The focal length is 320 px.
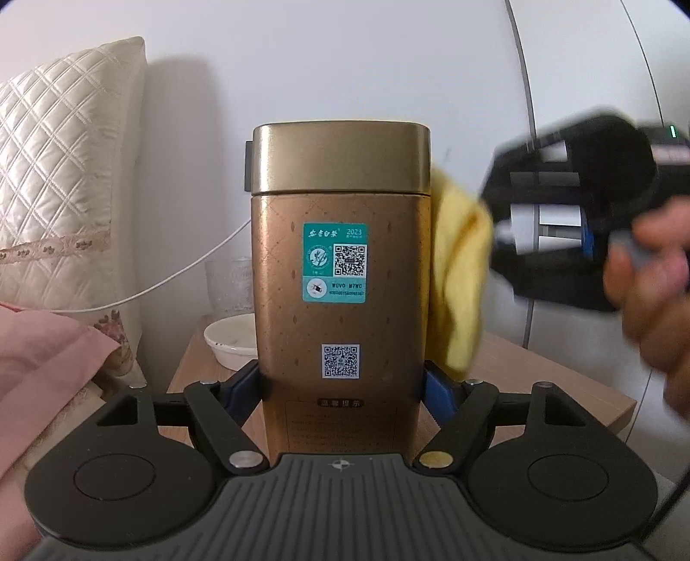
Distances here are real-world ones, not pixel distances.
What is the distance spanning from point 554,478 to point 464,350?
7.3 centimetres

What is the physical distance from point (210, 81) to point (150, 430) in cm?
62.4

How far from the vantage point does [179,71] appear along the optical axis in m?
0.436

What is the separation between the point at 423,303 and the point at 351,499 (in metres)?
0.074

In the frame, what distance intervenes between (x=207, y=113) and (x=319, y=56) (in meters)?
0.263

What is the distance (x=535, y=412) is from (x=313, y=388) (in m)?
0.075

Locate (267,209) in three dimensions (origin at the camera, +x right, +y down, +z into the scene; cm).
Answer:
(-2.9, -2.7, 10.3)

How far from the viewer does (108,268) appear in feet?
1.121

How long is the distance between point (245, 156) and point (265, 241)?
0.491 meters

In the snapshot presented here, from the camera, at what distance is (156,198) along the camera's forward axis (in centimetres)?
45.6

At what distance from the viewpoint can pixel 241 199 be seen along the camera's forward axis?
518 mm

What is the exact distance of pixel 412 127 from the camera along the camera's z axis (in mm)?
98

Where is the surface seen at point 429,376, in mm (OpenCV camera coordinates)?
(29, 33, 119)

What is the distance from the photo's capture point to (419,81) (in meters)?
0.617

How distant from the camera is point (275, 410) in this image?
0.116 metres

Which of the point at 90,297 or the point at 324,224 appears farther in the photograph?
the point at 90,297

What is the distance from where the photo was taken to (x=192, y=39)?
0.432 meters

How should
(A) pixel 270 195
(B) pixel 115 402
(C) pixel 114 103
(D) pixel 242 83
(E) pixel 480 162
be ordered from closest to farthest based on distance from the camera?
(B) pixel 115 402, (A) pixel 270 195, (C) pixel 114 103, (D) pixel 242 83, (E) pixel 480 162

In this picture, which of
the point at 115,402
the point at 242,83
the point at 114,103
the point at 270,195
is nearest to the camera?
the point at 115,402

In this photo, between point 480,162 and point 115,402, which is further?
point 480,162

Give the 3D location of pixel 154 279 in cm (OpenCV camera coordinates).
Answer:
(-33.7, -1.9, 46.8)

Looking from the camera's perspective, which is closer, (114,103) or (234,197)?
(114,103)

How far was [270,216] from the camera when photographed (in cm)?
10.3
